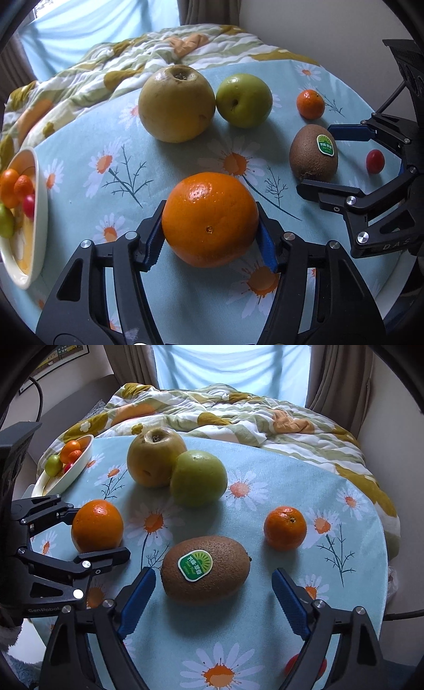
I'd like the distance from the camera to pixel (259,71). 219 mm
Let me know whether the large orange at pixel (209,220) is farther from the camera than 170 mm. Yes or no? no
Can you tell how far the kiwi at pixel (313,152) is from the camera? 111 mm
Tell me the distance between the kiwi at pixel (313,152) and the large orange at pixel (209,220). 96 mm
At what distance from the camera does pixel (152,149) appear? 151 mm
